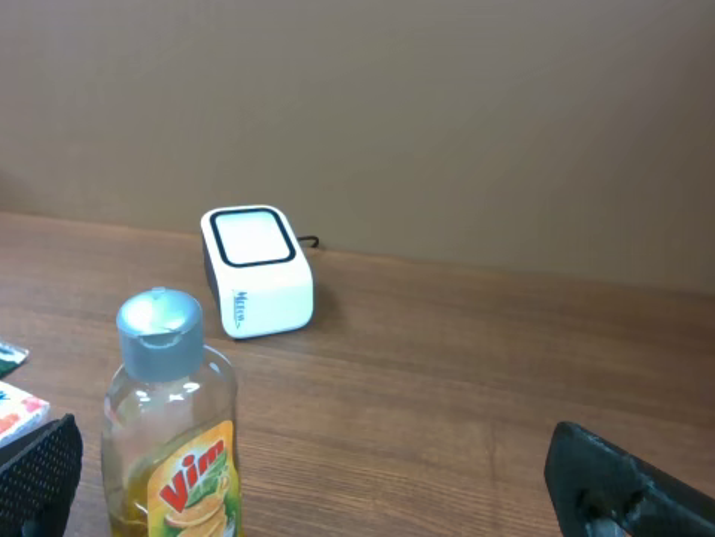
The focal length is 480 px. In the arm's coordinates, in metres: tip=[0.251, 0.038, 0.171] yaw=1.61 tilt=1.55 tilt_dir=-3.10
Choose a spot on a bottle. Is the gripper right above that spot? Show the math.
Bottle: pixel (167, 440)
Going straight down, the gripper lands: below the picture
Offset right in the picture ≈ -0.053 m
Offset up in the picture ≈ 0.069 m
Picture right, in the arm's axes = (cos(yaw), sin(yaw)) = (cos(1.61), sin(1.61)) = (-0.039, 0.999)
Picture up, in the arm's axes = (-sin(yaw), cos(yaw)) = (-0.999, -0.039)
Move = offset right * picture right + offset up * picture up = -0.053 * (-0.039, 0.999) + 0.069 * (-0.999, -0.039) = (-0.067, -0.056) m
Target = tip + move = (0.251, 0.038) + (-0.067, -0.056) = (0.184, -0.018) m
Length of the move = sqrt((-0.067)^2 + (-0.056)^2) = 0.087 m
Lined up (within 0.02 m)? 0.087 >= 0.02, so no
